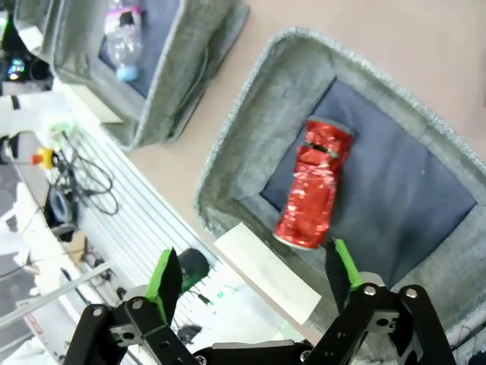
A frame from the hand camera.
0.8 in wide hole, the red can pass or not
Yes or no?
no
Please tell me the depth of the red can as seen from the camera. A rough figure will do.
about 10 in
